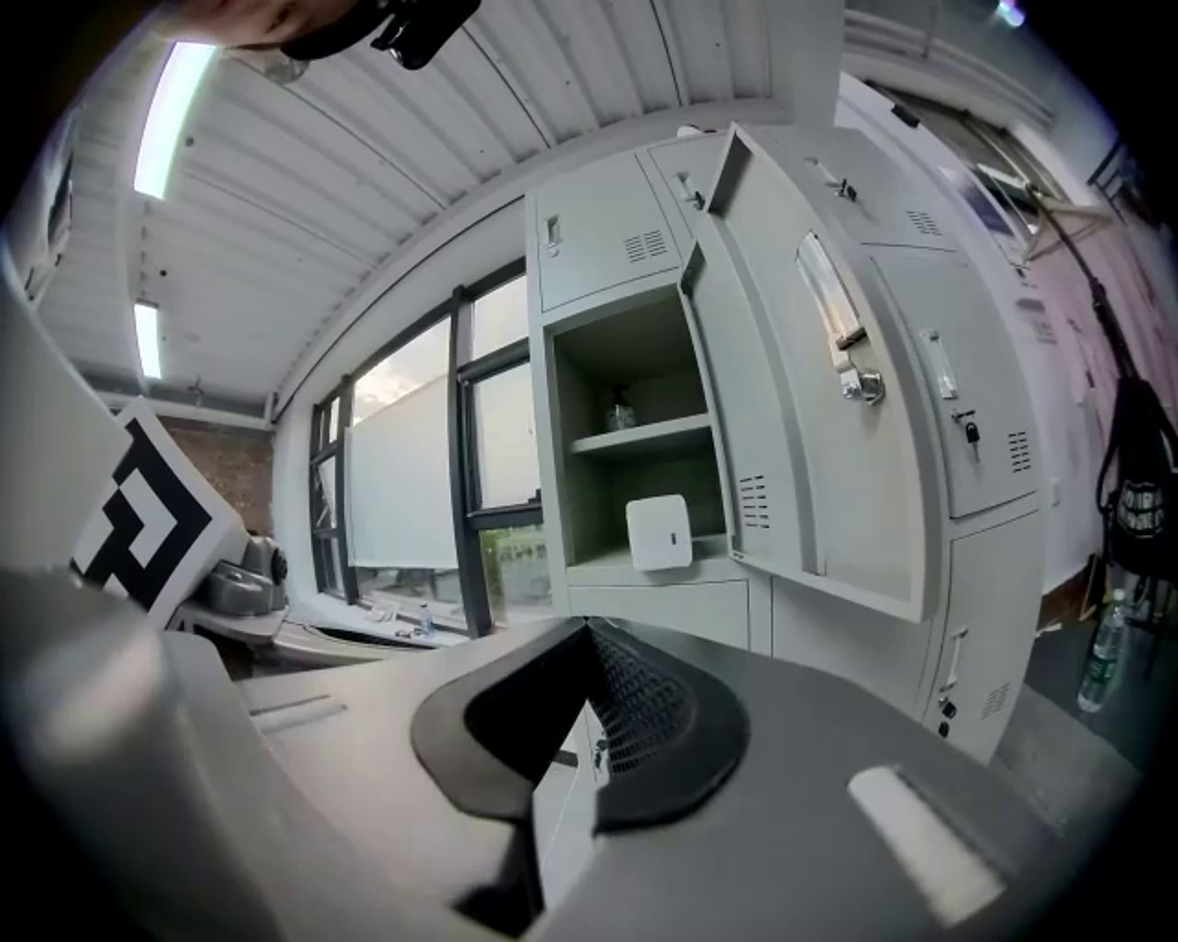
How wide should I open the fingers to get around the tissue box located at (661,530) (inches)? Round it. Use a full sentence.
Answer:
The true width of the tissue box located at (661,530) is 3 inches.
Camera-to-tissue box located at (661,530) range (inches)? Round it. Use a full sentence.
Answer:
The image puts the tissue box located at (661,530) at a depth of 13 inches.
